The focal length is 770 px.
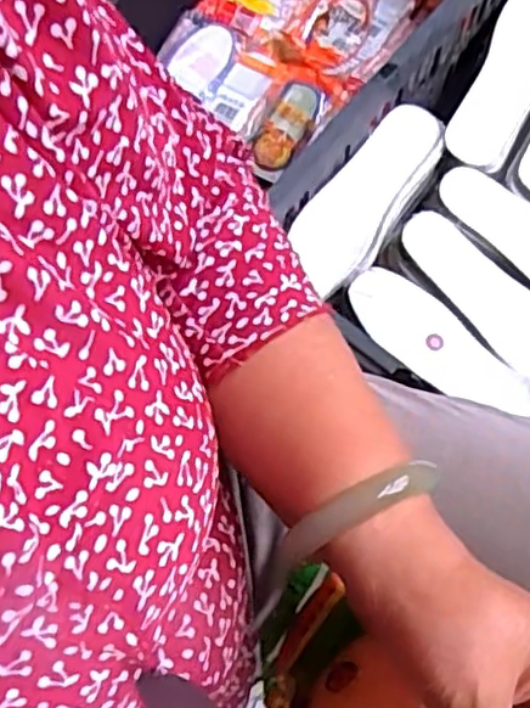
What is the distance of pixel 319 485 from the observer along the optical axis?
0.302m

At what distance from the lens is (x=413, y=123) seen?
72.1cm

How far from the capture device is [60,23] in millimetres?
237

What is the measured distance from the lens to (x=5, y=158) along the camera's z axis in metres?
0.214

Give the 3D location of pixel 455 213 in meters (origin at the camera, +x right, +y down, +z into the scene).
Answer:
(0.173, -0.123, 0.699)

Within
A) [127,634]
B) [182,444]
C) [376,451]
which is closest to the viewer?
[127,634]

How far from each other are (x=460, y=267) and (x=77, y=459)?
0.517 metres

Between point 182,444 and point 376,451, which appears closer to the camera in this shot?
point 182,444

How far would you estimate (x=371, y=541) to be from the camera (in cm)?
28.9

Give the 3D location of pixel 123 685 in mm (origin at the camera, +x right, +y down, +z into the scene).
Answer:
(-47, 110, 248)

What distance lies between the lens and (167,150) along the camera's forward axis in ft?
1.025

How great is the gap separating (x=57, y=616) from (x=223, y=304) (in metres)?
0.152

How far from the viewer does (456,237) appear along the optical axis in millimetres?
690

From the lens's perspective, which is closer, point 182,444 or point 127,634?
point 127,634

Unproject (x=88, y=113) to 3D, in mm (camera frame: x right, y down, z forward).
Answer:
(-55, -74, 251)

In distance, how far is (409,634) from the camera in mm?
271

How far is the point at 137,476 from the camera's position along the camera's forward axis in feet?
0.811

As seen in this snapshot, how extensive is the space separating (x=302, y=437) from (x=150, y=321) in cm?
8.0

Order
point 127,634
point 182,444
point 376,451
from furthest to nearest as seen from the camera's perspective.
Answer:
point 376,451
point 182,444
point 127,634

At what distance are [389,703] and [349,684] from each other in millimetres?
22

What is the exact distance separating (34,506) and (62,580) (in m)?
0.024

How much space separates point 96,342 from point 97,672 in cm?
10.3
